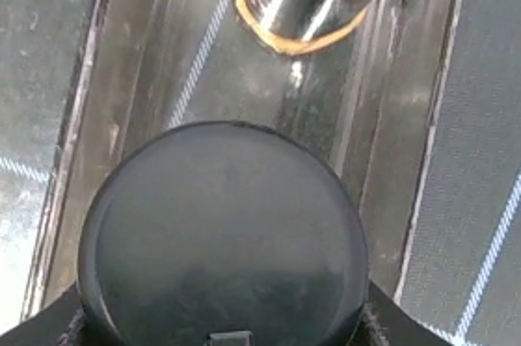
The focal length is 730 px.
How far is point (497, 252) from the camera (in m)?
0.220
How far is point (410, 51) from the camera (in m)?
0.217
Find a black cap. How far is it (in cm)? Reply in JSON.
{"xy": [224, 270], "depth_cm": 10.0}
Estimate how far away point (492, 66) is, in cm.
22.0
